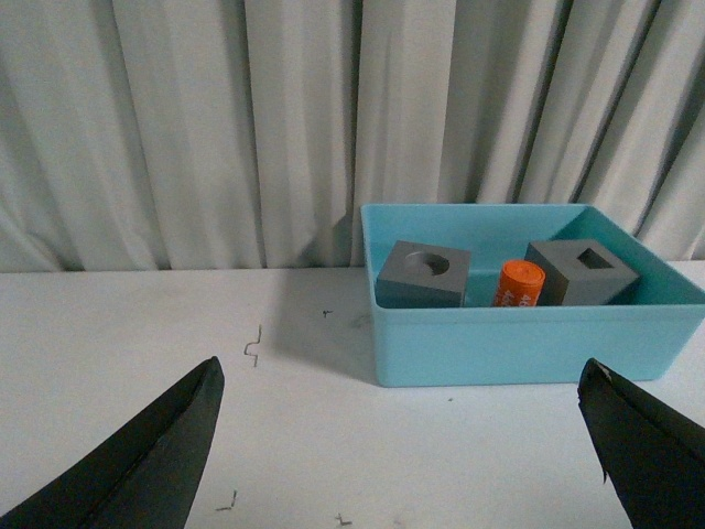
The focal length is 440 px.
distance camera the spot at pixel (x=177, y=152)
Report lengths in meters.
About 0.524 meters.
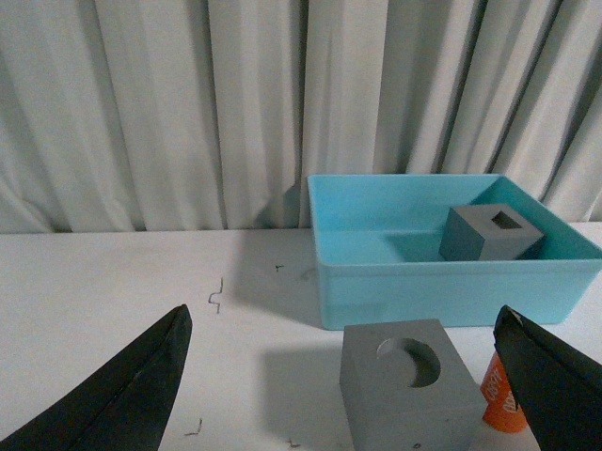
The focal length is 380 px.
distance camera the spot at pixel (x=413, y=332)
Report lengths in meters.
About 0.332 meters.
